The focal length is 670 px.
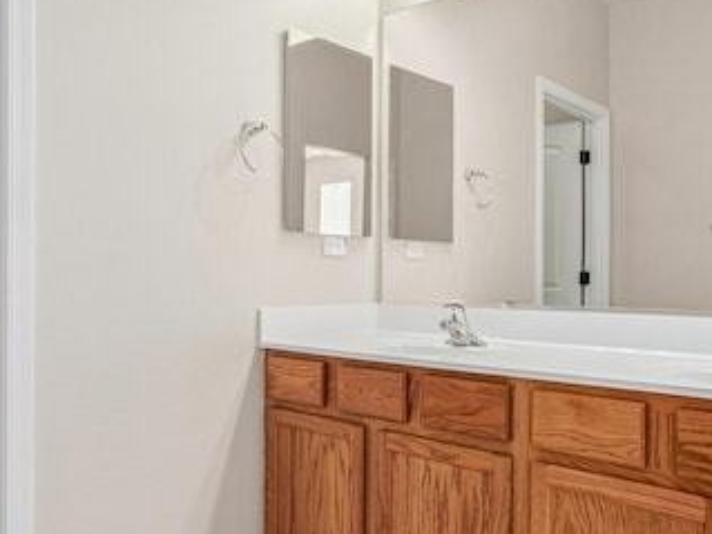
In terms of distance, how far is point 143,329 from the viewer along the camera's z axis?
1.82 m

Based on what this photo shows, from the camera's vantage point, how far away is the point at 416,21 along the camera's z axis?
93.7 inches

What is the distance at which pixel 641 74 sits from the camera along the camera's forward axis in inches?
71.3

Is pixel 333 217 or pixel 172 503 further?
pixel 333 217

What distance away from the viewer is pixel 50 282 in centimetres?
164

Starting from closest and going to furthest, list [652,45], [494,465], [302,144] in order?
[494,465]
[652,45]
[302,144]

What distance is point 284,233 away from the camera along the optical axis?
2164 millimetres

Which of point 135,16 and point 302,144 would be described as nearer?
point 135,16

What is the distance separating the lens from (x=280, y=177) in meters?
2.15

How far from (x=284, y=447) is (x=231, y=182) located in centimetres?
81

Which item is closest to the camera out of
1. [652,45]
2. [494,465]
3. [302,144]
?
[494,465]

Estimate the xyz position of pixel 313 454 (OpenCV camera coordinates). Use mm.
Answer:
(-118, 539, 1935)

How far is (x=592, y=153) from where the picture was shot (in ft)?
6.32

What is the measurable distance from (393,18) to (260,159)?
802 millimetres

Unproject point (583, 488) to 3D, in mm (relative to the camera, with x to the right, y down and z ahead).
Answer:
(466, 451, 1341)

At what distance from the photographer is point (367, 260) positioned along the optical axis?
245 centimetres

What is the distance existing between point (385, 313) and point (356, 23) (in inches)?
41.2

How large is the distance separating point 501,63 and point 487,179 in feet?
1.24

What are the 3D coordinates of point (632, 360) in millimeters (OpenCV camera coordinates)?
(670, 227, 1580)

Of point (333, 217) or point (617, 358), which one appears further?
point (333, 217)

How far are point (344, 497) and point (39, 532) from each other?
744 mm

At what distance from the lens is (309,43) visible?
7.25 feet

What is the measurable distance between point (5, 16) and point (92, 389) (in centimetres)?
90
